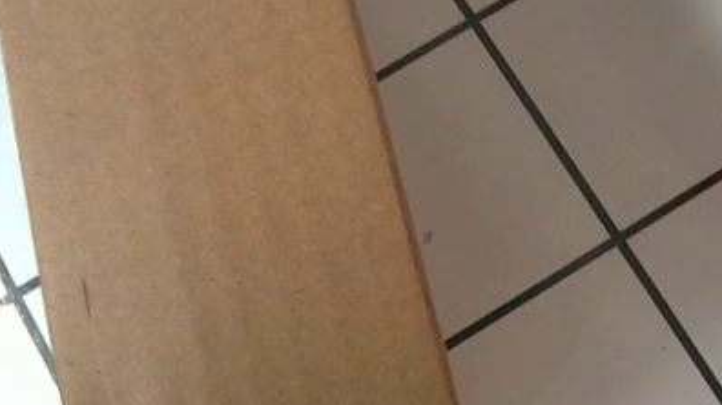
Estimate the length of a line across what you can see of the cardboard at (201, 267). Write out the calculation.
Actual span ≈ 5.2 cm
Edge pixels: (46, 294), (409, 231)
Apparent span = √((409 − 46)² + (294 − 231)²) = 368 px
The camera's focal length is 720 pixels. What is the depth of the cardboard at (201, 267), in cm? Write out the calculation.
Distance = focal length × actual span / apparent span = 720 × 5.2 / 368 = 10.2 cm
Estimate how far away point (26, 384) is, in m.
0.260
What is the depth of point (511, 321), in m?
0.259
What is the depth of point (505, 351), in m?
0.258
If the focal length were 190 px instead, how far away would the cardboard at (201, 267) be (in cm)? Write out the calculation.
Distance = focal length × actual span / apparent span = 190 × 5.2 / 368 = 2.7 cm
